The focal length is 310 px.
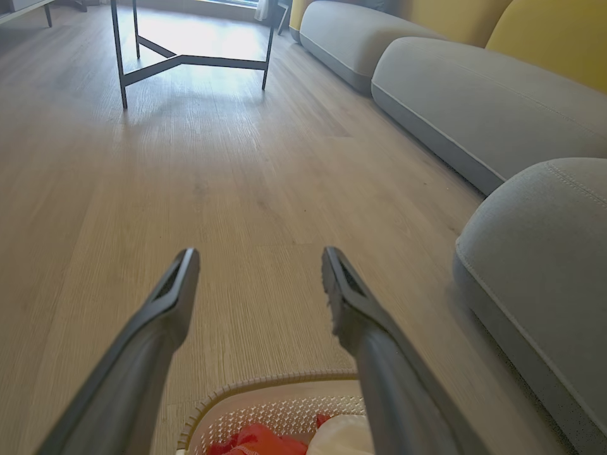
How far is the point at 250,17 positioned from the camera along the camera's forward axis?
3186 millimetres

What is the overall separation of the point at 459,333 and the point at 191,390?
0.526m

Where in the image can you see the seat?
(582,253)

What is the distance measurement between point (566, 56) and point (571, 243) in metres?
1.285

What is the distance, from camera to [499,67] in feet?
3.662

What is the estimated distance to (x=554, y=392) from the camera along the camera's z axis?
1.665ft

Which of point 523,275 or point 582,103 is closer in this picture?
point 523,275

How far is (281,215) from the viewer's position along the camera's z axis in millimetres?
820

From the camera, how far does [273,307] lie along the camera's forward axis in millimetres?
604

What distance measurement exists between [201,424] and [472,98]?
3.947 feet

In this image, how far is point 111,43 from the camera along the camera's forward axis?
5.455 feet

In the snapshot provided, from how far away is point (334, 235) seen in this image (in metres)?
0.804

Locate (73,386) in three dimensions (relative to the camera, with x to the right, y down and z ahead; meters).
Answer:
(-0.340, 0.237, 0.421)

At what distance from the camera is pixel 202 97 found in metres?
1.315

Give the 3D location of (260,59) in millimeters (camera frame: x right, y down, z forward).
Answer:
(-291, -1121, 1989)

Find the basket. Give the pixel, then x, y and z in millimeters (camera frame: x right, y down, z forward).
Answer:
[260,404], at (-52, 207, 362)

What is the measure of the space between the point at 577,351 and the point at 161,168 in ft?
3.167

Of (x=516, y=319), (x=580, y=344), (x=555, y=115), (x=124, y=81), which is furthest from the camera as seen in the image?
(x=124, y=81)

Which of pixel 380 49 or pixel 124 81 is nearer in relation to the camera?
pixel 124 81
